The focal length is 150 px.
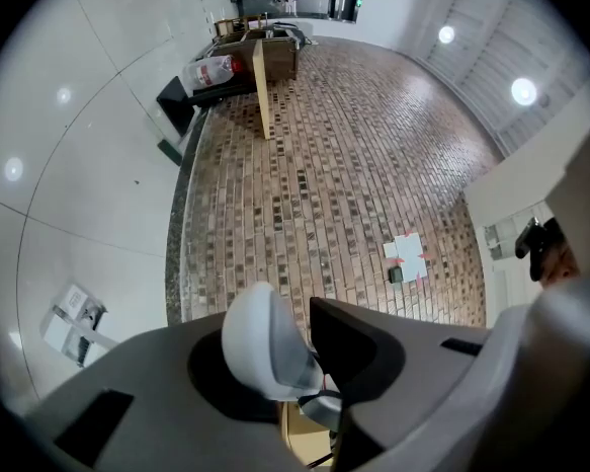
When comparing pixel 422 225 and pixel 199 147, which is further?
pixel 199 147

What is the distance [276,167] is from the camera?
0.977 meters

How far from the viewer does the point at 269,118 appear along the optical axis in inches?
43.65

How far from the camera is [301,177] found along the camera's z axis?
0.960 meters

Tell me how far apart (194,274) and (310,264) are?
677mm

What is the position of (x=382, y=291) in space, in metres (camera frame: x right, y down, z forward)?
(0.503, 0.324, 0.799)

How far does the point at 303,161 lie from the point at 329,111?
0.700 metres

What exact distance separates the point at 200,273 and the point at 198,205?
0.447m

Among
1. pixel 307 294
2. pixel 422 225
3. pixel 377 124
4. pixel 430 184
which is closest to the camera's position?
pixel 307 294

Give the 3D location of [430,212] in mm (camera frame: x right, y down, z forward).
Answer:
(1024, -167, 927)

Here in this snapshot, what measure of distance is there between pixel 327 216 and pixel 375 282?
1.580 ft

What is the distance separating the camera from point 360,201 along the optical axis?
3.057 ft

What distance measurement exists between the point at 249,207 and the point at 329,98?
142.5cm

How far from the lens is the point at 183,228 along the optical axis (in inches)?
33.38

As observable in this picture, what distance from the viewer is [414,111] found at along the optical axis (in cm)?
126.9

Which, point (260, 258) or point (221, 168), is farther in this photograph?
point (221, 168)

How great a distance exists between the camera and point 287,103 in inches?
46.12

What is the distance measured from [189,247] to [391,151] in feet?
5.474

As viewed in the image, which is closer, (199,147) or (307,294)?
(307,294)

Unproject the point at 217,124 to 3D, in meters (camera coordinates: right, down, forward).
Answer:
(-0.704, -1.004, 1.088)

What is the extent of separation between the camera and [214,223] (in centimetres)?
87.2

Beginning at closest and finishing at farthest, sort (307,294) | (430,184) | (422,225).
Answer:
(307,294)
(422,225)
(430,184)

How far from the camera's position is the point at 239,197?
0.917 meters
